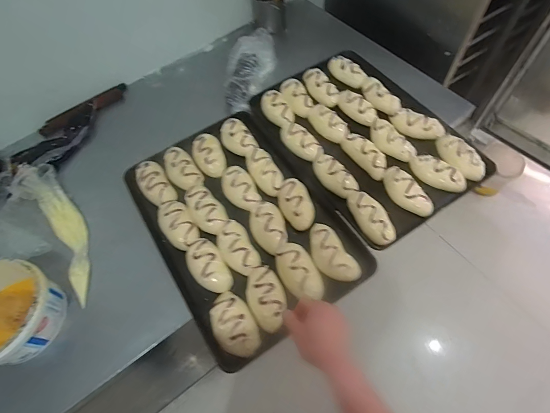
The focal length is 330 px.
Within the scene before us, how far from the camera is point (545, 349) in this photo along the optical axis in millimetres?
1432

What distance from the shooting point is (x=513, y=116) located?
1911 millimetres

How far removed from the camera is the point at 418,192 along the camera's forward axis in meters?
0.795

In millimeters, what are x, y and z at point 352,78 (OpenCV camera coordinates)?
(237, -393, 1015)

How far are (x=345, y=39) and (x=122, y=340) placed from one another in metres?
1.219

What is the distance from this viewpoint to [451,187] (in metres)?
0.817

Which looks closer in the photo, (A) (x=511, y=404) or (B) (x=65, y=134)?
(B) (x=65, y=134)

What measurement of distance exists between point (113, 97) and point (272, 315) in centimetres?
89.2

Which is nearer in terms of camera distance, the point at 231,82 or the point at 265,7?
the point at 231,82

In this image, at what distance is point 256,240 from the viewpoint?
0.772 metres

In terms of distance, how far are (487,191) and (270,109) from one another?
138.3 cm

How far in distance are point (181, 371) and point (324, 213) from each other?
2.383ft

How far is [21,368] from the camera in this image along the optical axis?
70.4 centimetres

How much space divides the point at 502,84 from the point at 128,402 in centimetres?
182.9

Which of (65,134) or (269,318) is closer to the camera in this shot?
(269,318)

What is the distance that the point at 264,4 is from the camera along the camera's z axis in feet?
3.697

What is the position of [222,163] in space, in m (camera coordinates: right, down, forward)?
(-0.144, -0.120, 0.911)

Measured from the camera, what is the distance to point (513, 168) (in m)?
1.596

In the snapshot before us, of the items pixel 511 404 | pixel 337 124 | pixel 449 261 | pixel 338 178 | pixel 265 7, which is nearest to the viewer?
pixel 338 178

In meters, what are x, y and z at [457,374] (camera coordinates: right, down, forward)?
(0.792, 0.730, 1.438)

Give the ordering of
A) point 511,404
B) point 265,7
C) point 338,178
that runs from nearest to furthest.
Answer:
point 338,178 < point 265,7 < point 511,404

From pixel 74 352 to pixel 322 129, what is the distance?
80.6 centimetres

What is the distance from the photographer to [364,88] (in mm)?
1001
